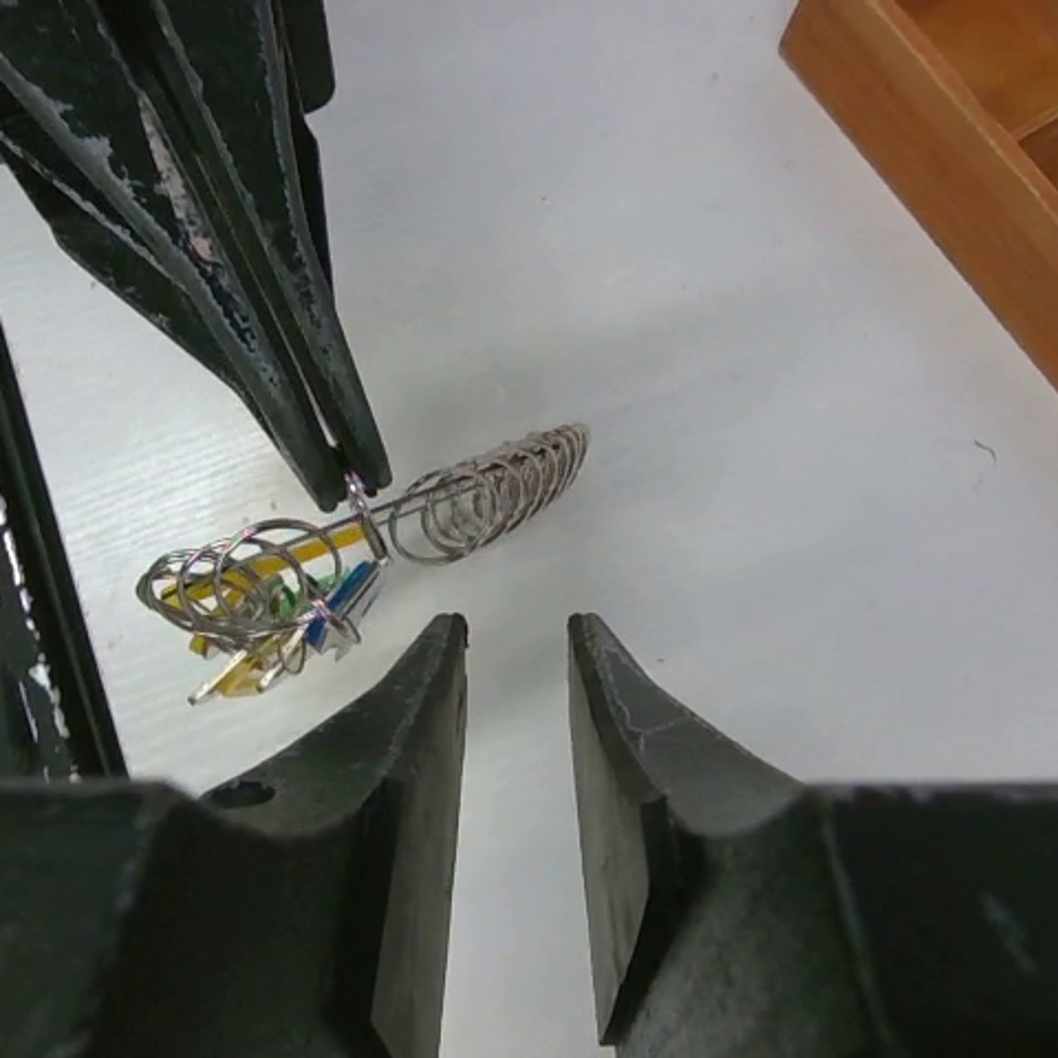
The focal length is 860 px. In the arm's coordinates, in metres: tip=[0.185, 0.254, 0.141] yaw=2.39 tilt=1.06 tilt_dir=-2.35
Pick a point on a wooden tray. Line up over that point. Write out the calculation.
Wooden tray: pixel (1054, 133)
Going straight down, the gripper lands at: (502, 652)
Gap right in the image ≈ 0.182 m
Gap up in the image ≈ 0.170 m
Image right, in the arm's axes = (cos(yaw), sin(yaw)) = (cos(2.39), sin(2.39)) = (-0.731, 0.683)
Image up, in the arm's axes = (-sin(yaw), cos(yaw)) = (-0.683, -0.731)
Move = gap right · image right + gap up · image up = 0.182 · (-0.731, 0.683) + 0.170 · (-0.683, -0.731) = (-0.249, 0.000) m
New position = tip + move = (0.185, 0.254) + (-0.249, 0.000) = (-0.064, 0.254) m
Length of the move = √((-0.249)² + 0.000²) = 0.249 m
Lined up to begin with (within 0.02 m)? 0.249 ≥ 0.02, so no
